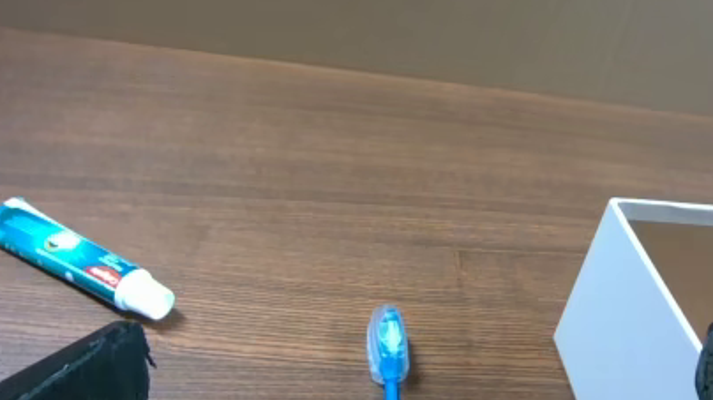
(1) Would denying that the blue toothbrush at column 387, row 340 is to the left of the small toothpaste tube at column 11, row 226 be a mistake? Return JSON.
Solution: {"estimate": "no"}
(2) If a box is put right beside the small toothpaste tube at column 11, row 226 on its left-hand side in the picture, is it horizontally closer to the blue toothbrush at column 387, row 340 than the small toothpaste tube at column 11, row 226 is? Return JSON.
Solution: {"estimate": "no"}
